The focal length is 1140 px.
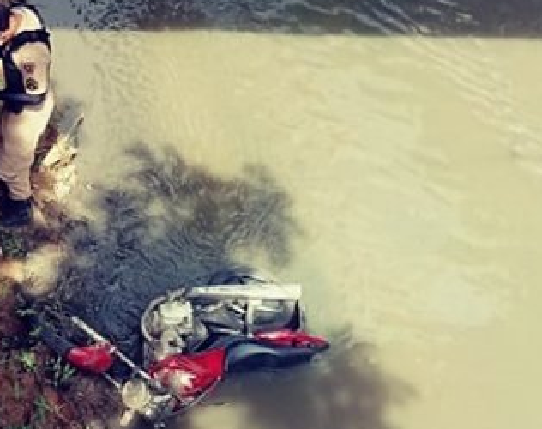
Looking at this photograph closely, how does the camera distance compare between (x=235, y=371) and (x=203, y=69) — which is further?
(x=203, y=69)

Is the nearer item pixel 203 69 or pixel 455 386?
pixel 455 386

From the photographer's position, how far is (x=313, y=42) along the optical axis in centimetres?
1069

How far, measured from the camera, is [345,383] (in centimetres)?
841

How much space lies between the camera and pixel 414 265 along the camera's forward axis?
922 cm

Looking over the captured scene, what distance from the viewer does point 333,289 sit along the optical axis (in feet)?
29.2

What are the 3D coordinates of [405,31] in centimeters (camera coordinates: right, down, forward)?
(130, -176, 1096)

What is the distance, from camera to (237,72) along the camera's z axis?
402 inches

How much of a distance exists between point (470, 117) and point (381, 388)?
303 centimetres

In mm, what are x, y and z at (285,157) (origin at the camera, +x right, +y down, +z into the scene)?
(123, -487, 9655)

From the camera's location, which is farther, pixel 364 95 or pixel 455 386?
pixel 364 95

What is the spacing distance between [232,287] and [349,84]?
9.93 ft

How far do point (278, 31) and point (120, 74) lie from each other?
1678mm

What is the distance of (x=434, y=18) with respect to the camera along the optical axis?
36.5 feet

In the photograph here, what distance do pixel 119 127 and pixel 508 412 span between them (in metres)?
3.82

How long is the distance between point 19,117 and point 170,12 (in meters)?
3.31

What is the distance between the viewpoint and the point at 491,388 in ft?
28.4

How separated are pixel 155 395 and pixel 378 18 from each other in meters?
5.02

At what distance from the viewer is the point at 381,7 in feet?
36.5

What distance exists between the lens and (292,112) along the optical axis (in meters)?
10.0

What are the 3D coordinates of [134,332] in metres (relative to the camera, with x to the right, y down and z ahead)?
(-0.97, 0.83, 8.15)
